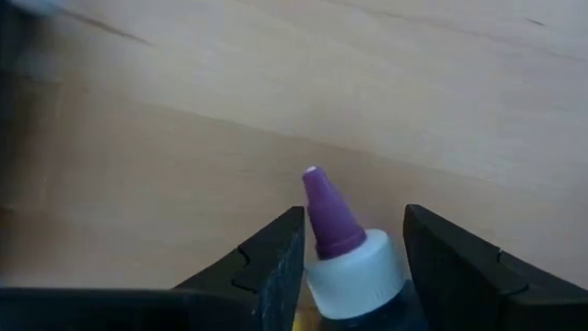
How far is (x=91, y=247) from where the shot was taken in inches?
4.95

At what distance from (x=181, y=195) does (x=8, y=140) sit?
0.207 ft

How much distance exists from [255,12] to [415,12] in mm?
56

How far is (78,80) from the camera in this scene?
12.2cm

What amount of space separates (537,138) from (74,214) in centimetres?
16.9

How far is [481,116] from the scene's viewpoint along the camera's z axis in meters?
0.119

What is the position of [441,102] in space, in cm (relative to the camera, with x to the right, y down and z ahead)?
(5.3, -2.3, 11.9)

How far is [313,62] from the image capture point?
120 millimetres

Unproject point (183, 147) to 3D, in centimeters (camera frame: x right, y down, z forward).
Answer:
(-3.9, -0.6, 12.3)

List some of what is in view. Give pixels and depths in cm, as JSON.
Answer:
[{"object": "purple-tipped dropper bottle", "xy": [348, 257], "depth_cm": 9.8}]

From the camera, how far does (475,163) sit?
0.120m

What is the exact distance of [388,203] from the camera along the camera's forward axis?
0.122 m

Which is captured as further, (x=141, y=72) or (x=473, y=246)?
(x=141, y=72)

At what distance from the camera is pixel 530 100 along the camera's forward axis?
0.118 meters

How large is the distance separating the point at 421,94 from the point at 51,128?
0.131 m

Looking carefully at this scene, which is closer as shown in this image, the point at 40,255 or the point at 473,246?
the point at 473,246

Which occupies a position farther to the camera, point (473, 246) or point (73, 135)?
point (73, 135)

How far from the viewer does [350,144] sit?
0.397ft
